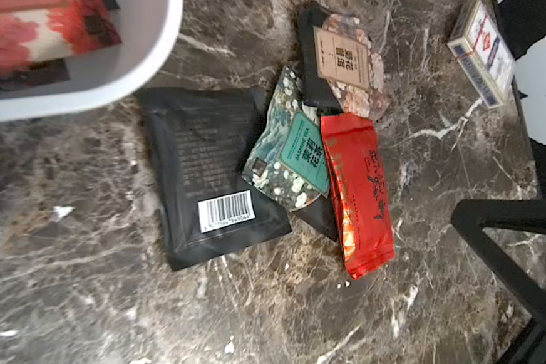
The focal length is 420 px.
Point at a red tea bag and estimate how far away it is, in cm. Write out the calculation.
Position in the image: (350, 135)
Opposite edges: (346, 113), (373, 269)
Apparent size = sqrt((373 - 346)^2 + (269 - 113)^2) = 158 px
Actual size ≈ 10.7 cm
Distance from the camera = focal length * actual size / apparent size = 420 * 10.7 / 158 = 28.4 cm
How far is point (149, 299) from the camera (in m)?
0.213
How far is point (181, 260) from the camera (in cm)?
22.2
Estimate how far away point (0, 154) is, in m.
0.180
